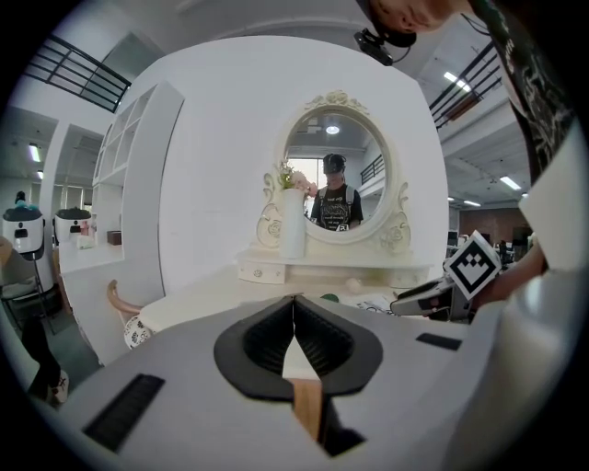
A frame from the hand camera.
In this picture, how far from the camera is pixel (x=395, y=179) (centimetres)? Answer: approximately 48.8 centimetres
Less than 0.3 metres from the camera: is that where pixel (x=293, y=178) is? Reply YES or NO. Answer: NO
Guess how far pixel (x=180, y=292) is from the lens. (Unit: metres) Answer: approximately 0.321 metres
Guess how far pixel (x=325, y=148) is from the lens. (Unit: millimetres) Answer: approximately 548 millimetres
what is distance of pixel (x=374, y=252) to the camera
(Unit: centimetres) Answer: approximately 52.1 centimetres
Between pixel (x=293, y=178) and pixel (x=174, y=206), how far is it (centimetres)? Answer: approximately 71.5 centimetres
